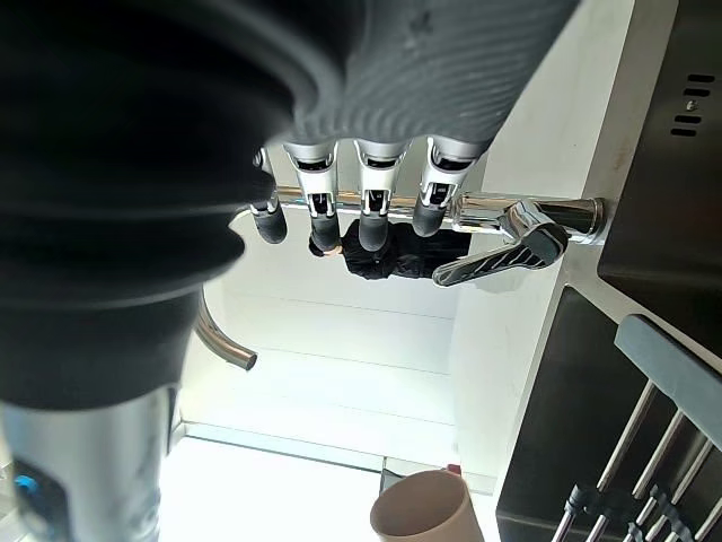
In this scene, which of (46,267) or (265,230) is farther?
(265,230)

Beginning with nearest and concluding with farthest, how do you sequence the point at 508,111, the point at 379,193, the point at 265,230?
the point at 508,111
the point at 379,193
the point at 265,230

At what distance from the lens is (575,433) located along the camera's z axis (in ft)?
1.567

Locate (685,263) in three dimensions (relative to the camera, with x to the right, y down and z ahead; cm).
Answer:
(30.8, -2.3, 32.1)

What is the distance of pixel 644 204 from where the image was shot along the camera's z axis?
0.315 m

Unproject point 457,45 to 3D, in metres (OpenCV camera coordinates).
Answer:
(0.021, -0.046, 0.068)

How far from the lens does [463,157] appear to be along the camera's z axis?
121 millimetres

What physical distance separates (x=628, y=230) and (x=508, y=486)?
0.406 m

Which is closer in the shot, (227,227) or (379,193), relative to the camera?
(227,227)

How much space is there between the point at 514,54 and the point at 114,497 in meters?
0.119

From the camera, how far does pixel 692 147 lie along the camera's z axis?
291 millimetres

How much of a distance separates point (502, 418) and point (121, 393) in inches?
25.05

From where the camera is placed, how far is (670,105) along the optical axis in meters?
0.284

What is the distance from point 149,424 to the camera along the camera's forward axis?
0.070 m

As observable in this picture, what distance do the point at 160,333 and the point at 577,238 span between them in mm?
396

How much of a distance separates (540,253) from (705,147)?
154 mm

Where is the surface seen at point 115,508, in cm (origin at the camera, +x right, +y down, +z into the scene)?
(-4.6, 4.5, 7.2)

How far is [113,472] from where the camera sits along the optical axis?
0.069 m

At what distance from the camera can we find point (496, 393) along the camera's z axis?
25.10 inches

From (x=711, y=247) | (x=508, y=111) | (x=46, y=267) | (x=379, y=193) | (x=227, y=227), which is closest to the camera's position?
(x=46, y=267)

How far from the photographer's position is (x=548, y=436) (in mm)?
494

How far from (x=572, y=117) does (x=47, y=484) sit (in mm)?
646
